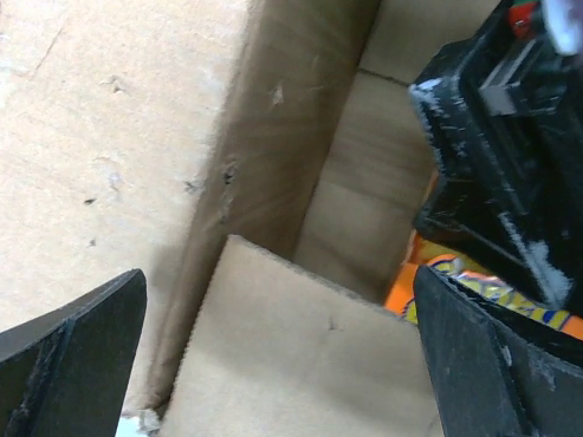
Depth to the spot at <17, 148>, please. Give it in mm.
165mm

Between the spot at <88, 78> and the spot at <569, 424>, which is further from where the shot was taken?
The spot at <88, 78>

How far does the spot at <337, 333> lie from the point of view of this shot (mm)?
173mm

